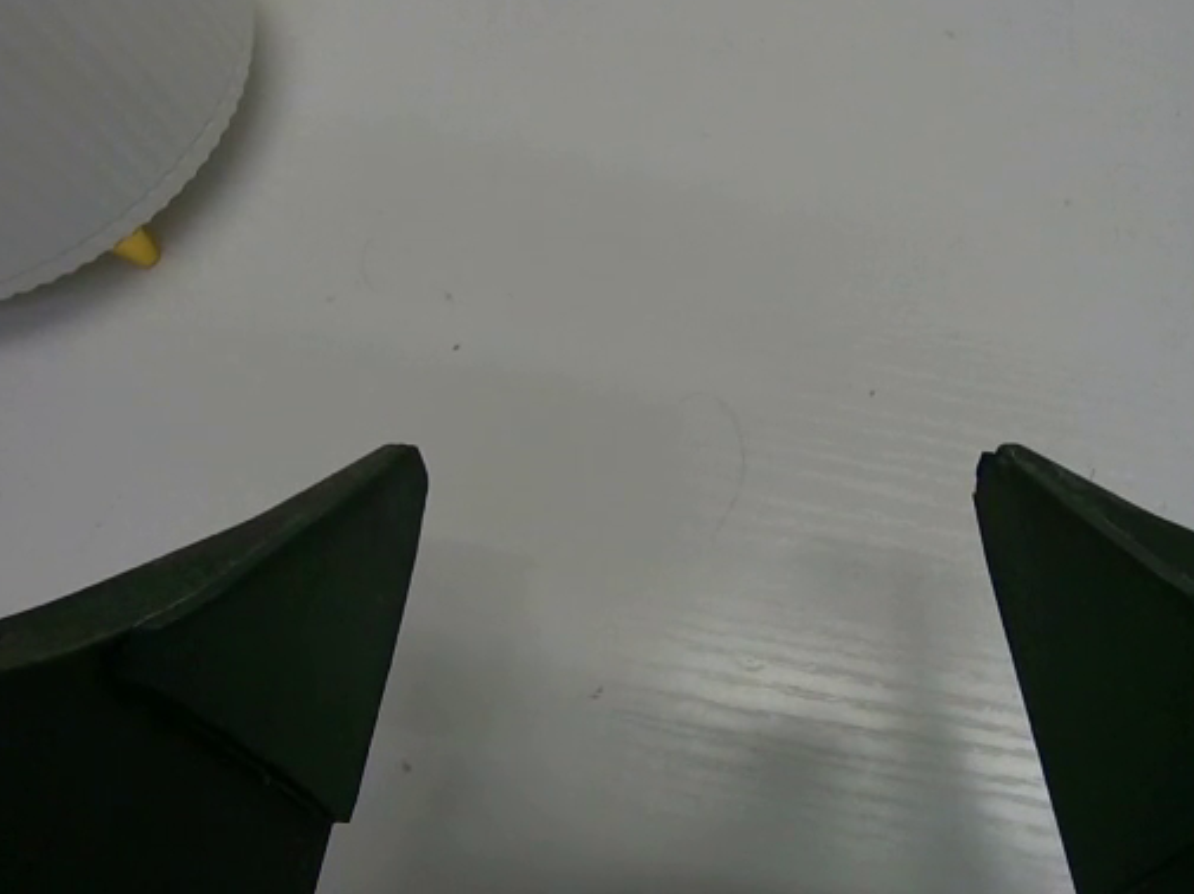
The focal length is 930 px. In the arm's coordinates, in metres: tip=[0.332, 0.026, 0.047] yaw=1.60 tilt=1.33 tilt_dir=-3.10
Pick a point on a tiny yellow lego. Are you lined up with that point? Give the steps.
Tiny yellow lego: at (138, 249)
Spot straight below the gripper: (724, 569)
Error right in the picture ≈ -0.147 m
Error up in the picture ≈ 0.081 m
Picture right, in the arm's axes = (cos(yaw), sin(yaw)) = (cos(1.60), sin(1.60)) = (-0.029, 1.000)
Picture up, in the arm's axes = (-sin(yaw), cos(yaw)) = (-1.000, -0.029)
Move = error right · picture right + error up · picture up = -0.147 · (-0.029, 1.000) + 0.081 · (-1.000, -0.029) = (-0.077, -0.149) m
Goal = tip + move = (0.332, 0.026) + (-0.077, -0.149) = (0.255, -0.123) m
Distance to move = √((-0.077)² + (-0.149)²) = 0.168 m
Lined up (within 0.02 m)? 0.168 ≥ 0.02, so no
